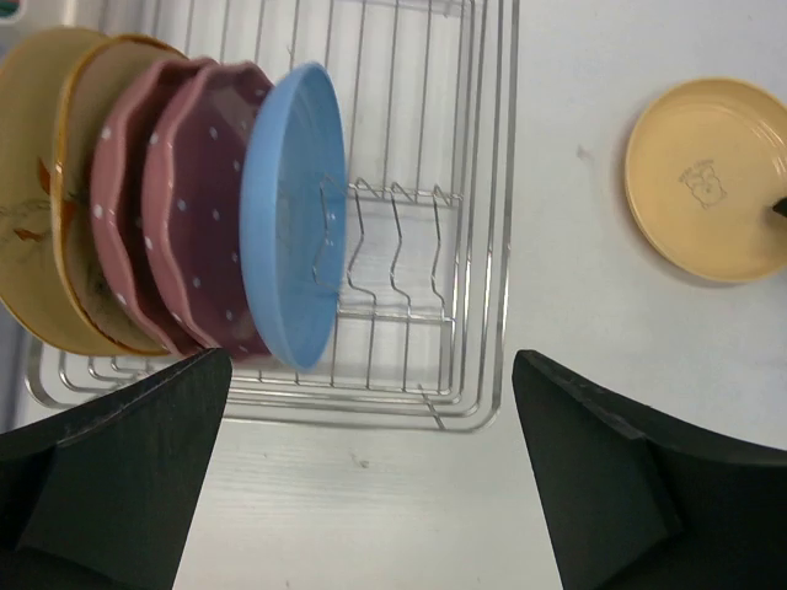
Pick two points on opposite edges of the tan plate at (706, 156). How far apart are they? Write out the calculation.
Actual size ~ 19.1 cm
Edges: (706, 79), (706, 277)
Apparent size = 277 - 79 = 198 px
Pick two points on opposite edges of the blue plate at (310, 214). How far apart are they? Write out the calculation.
Actual size ~ 16.5 cm
Edges: (293, 70), (293, 366)
Apparent size = 366 - 70 = 296 px
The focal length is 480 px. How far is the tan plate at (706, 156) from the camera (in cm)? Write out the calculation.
Distance from the camera = focal length * actual size / apparent size = 480 * 19.1 / 198 = 46.3 cm
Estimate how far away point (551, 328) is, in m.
0.444
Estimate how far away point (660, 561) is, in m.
0.072
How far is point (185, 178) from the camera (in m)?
0.262
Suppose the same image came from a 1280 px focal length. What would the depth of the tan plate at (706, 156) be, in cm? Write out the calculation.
Distance from the camera = focal length * actual size / apparent size = 1280 * 19.1 / 198 = 123.5 cm
